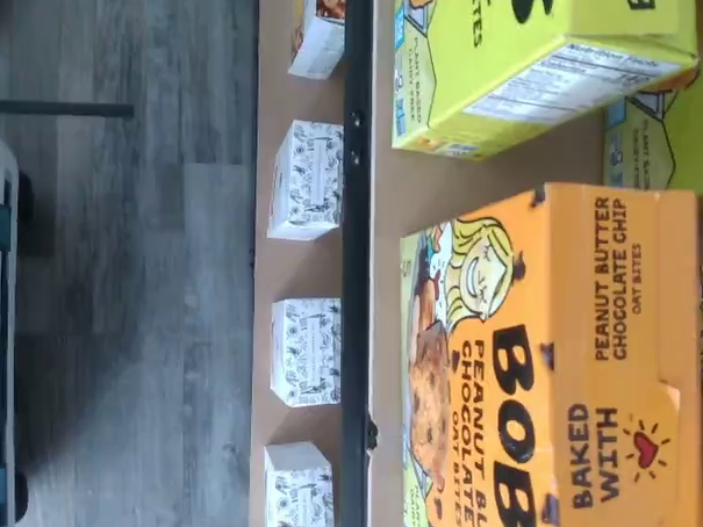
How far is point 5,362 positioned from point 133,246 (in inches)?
13.36

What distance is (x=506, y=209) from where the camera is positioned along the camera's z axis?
0.739 feet

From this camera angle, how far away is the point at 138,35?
105.0 cm

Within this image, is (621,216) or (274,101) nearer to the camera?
(621,216)

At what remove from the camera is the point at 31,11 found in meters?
1.019

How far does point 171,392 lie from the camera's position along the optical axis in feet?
3.317

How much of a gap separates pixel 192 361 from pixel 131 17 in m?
0.514

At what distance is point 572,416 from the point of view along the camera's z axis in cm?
19.6

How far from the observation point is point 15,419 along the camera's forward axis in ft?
3.155

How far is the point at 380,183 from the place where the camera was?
1.129ft

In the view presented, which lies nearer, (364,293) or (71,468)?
(364,293)

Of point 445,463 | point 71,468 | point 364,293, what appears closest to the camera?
point 445,463

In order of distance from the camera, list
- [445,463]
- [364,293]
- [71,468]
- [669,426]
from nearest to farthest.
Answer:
1. [669,426]
2. [445,463]
3. [364,293]
4. [71,468]

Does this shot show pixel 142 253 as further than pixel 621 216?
Yes

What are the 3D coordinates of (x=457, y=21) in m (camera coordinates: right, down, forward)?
(0.042, -0.095, 0.277)

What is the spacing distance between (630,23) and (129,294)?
0.901m

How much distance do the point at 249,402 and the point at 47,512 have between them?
11.96 inches

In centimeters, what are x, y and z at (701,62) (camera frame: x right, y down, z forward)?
(15.1, -8.7, 30.4)

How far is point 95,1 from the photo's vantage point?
3.415ft

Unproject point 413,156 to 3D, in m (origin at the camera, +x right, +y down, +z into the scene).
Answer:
(0.031, -0.054, 0.350)

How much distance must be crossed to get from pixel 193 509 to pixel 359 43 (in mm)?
809

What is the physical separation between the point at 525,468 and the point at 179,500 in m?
0.891

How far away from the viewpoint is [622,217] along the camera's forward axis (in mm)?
203
